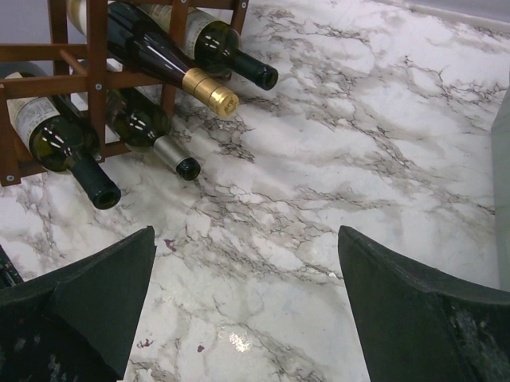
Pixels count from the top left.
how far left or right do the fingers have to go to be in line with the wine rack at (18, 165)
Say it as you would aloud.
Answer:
Left twenty-nine centimetres
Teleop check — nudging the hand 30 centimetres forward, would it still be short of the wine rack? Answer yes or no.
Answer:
No
